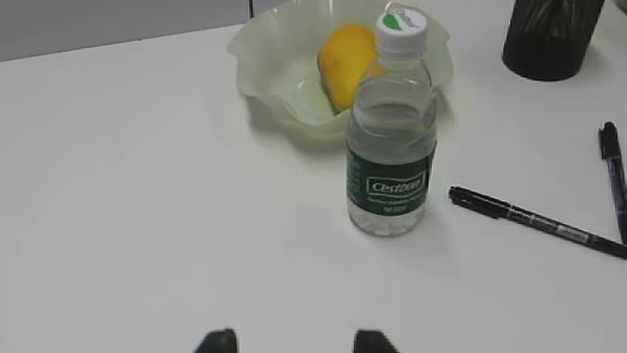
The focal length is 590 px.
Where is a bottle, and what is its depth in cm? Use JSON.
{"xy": [392, 130], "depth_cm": 38.9}
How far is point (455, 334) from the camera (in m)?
0.400
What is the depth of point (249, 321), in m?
0.416
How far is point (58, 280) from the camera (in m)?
0.451
